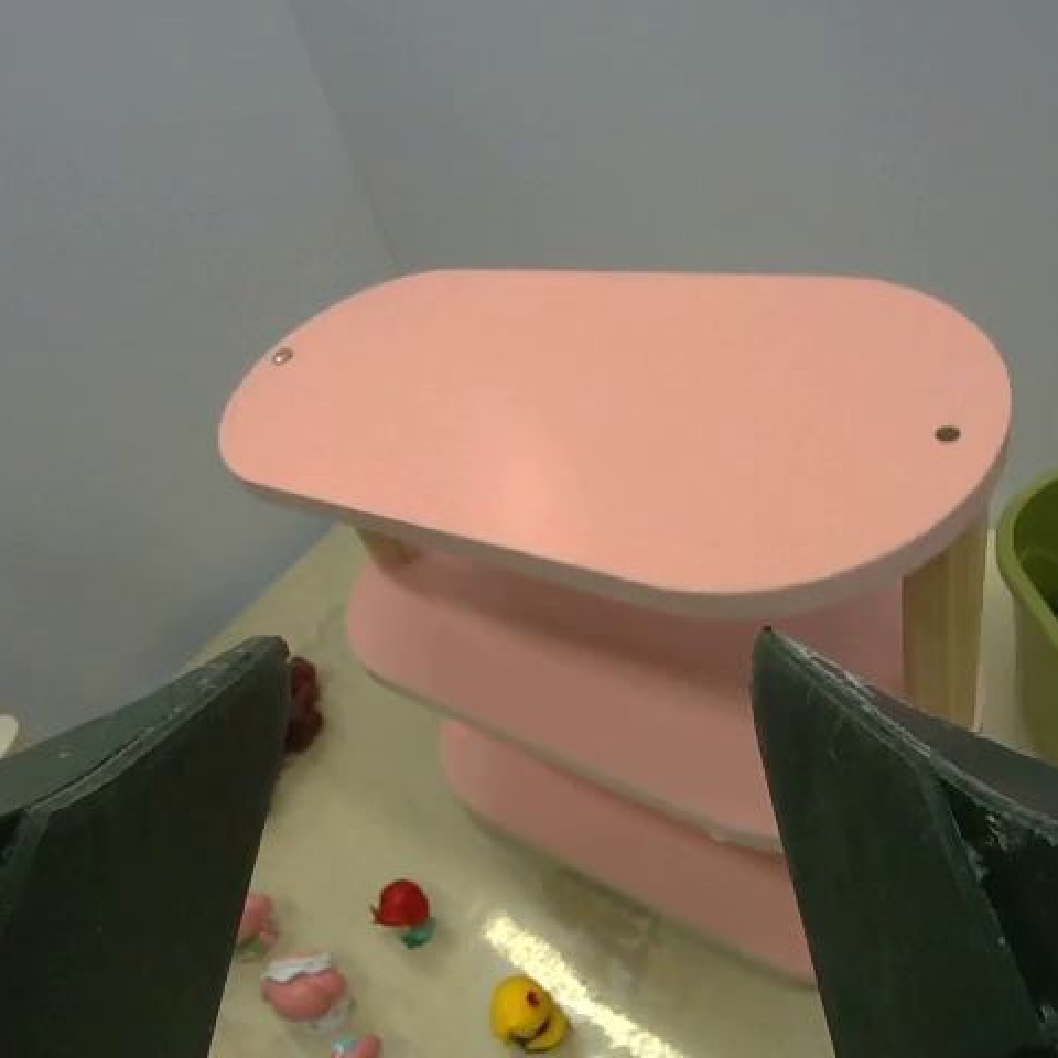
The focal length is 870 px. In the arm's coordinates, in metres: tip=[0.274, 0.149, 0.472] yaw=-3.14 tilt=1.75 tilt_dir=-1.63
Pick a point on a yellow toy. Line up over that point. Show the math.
Yellow toy: at (530, 1023)
Going straight down, the gripper lands at: (652, 938)
Gap right in the image ≈ -0.125 m
Gap up in the image ≈ 0.106 m (measured in the arm's xy plane; from this camera angle, the point appears below the landing spot)
Image right, in the arm's axes = (cos(yaw), sin(yaw)) = (cos(-3.14), sin(-3.14)) = (-1.000, -0.002)
Image up, in the arm's axes = (-sin(yaw), cos(yaw)) = (0.002, -1.000)
Move = gap right × image right + gap up × image up = -0.125 × (-1.000, -0.002) + 0.106 × (0.002, -1.000) = (0.125, -0.106) m
New position = tip + move = (0.274, 0.149) + (0.125, -0.106) = (0.399, 0.043) m
Distance to move = √(0.125² + (-0.106)²) = 0.164 m
Lined up before moving (within 0.02 m)? 0.164 ≥ 0.02, so no
